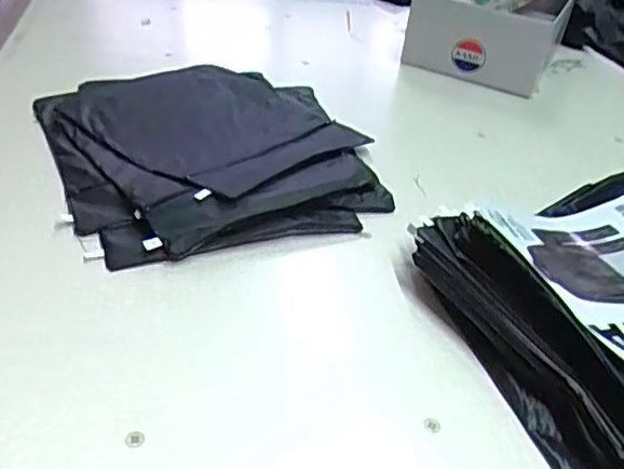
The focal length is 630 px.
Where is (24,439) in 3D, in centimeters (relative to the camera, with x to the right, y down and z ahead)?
(-20.0, 14.2, 43.8)

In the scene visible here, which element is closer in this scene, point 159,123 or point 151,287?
point 151,287

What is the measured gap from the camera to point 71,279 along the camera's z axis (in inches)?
22.74

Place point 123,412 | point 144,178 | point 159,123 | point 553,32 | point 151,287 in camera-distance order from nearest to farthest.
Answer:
point 123,412 < point 151,287 < point 144,178 < point 159,123 < point 553,32

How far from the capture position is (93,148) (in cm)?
72.2

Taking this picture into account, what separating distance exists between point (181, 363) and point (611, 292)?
390mm

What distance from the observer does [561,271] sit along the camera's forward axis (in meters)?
0.582

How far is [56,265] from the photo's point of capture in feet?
1.935

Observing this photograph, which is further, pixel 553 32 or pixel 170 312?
pixel 553 32

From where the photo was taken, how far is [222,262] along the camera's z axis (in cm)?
60.6

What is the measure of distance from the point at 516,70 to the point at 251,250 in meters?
0.663

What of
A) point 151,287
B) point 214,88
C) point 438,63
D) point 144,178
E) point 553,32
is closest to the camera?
point 151,287

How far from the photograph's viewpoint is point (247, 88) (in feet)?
3.031

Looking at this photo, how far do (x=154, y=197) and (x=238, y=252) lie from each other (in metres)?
0.106

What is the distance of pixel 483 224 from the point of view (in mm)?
569

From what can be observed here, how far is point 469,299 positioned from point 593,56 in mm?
902

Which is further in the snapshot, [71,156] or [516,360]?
[71,156]

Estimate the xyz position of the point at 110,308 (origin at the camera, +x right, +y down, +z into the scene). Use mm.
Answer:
(-176, 65, 551)

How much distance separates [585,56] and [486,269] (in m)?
0.883

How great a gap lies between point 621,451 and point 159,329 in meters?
0.364

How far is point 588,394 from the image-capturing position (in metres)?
0.473

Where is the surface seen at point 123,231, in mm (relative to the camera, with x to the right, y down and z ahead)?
(-184, -3, 616)

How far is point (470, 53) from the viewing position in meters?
1.048
